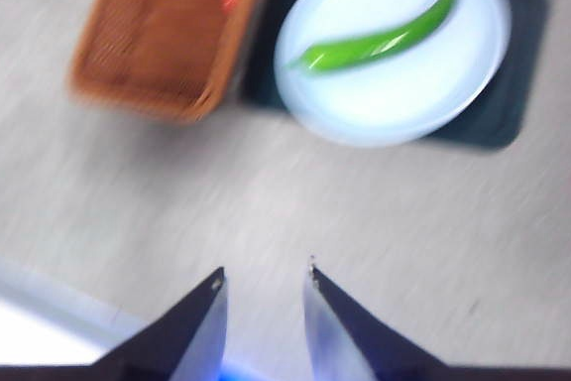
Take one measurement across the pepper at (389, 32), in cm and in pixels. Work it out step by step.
Actual span ≈ 13.9 cm
Endpoints: (312, 70), (455, 0)
Apparent span = √((455 − 312)² + (70 − 0)²) = 159 px
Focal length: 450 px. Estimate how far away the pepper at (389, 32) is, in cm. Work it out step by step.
Distance = focal length × actual span / apparent span = 450 × 13.9 / 159 = 39.3 cm
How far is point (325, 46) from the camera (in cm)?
41.7
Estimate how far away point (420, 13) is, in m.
0.42
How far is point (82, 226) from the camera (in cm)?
52.3
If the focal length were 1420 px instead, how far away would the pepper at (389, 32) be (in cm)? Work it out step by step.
Distance = focal length × actual span / apparent span = 1420 × 13.9 / 159 = 124.1 cm
